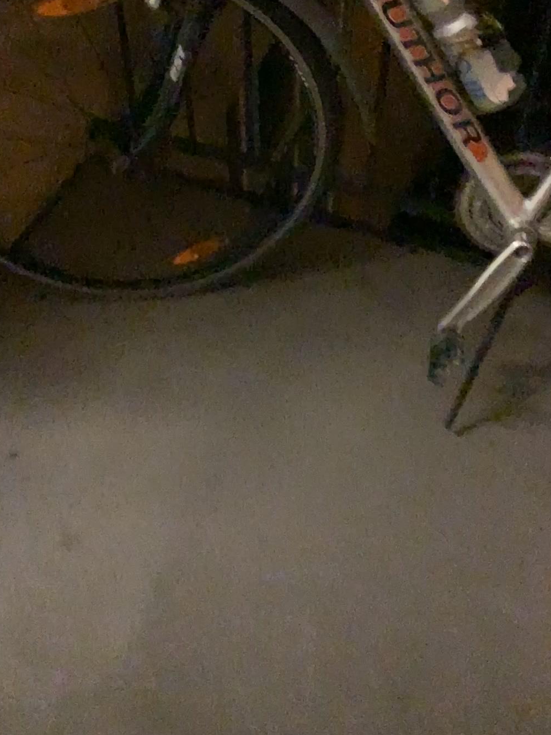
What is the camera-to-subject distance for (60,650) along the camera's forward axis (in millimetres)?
1216

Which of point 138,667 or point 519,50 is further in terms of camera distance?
point 519,50

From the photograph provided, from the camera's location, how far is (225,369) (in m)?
1.51

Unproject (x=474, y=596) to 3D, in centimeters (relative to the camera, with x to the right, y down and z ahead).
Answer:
(28, 32, 126)

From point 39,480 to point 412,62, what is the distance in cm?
84

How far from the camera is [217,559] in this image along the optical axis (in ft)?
4.26

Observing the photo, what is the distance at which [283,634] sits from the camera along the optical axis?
1.23m

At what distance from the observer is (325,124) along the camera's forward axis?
4.41 ft

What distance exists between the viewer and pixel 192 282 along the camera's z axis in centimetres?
162

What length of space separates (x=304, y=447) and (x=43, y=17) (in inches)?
36.8

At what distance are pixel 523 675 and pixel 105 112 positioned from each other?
1327 millimetres

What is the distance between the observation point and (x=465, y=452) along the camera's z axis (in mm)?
1406

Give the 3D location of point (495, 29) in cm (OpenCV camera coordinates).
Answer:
(29, -45, 116)

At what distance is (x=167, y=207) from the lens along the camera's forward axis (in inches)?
69.2

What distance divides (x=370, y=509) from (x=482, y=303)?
1.18 ft

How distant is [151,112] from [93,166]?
1.87ft

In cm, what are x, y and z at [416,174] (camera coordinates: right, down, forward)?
(28, -38, 171)

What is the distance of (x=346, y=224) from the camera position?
1.72 metres

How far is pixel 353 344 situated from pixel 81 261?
0.54m
